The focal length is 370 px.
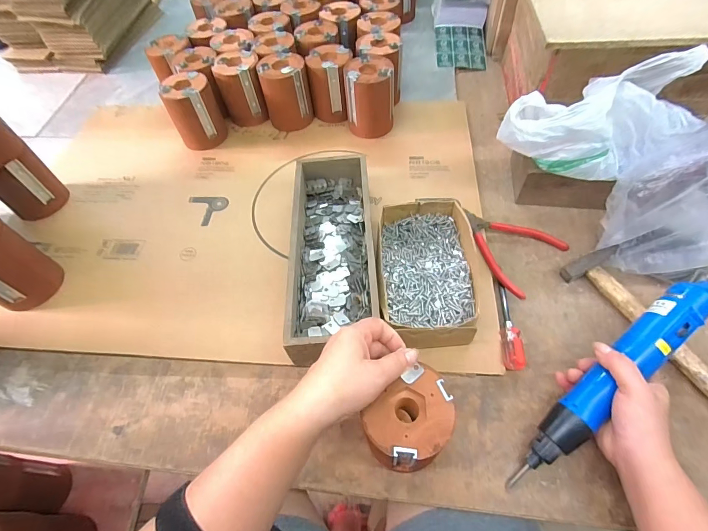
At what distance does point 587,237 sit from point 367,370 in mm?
405

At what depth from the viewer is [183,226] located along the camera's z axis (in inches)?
21.69

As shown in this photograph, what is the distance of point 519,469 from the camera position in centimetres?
35.9

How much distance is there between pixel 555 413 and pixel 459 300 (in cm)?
14.0

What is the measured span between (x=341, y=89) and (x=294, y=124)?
104 millimetres

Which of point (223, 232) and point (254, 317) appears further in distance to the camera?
point (223, 232)

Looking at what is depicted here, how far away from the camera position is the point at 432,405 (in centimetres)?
30.8

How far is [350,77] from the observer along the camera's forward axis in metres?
0.570

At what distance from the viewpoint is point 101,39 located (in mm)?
768

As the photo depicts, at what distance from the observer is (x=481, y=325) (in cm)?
43.5

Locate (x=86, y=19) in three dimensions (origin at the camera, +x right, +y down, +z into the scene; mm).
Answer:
(-529, -486, 729)

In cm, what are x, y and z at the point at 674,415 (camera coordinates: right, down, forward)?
(32.8, 15.4, 37.8)

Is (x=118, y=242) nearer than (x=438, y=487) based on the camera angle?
No

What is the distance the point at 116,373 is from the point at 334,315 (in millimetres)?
275

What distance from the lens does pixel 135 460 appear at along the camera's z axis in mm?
387

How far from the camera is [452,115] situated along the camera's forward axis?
2.158 feet

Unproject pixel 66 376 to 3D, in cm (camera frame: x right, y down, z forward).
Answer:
(-34.5, 13.3, 44.3)

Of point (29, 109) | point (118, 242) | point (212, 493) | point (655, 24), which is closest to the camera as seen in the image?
point (212, 493)

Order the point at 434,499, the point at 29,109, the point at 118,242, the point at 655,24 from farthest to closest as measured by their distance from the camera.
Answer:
the point at 29,109 → the point at 118,242 → the point at 655,24 → the point at 434,499

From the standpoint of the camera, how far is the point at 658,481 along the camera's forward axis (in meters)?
0.294

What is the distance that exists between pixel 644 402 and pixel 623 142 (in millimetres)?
309

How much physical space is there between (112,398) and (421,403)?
14.10 inches

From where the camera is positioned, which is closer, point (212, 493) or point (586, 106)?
point (212, 493)
